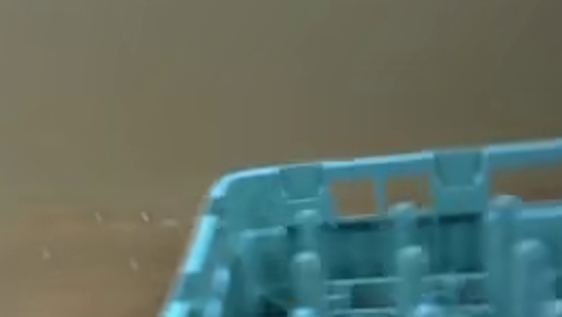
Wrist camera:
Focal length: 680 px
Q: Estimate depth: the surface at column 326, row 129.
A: 61.2 centimetres.
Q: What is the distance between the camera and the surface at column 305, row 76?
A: 59.6 centimetres.
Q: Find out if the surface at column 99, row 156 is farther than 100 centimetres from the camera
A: No.
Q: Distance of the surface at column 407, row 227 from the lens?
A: 45.5 centimetres.
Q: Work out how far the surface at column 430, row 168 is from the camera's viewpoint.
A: 44.8 centimetres.
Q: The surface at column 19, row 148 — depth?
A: 63.4 centimetres.
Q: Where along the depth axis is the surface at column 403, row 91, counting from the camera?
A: 59.7 centimetres.
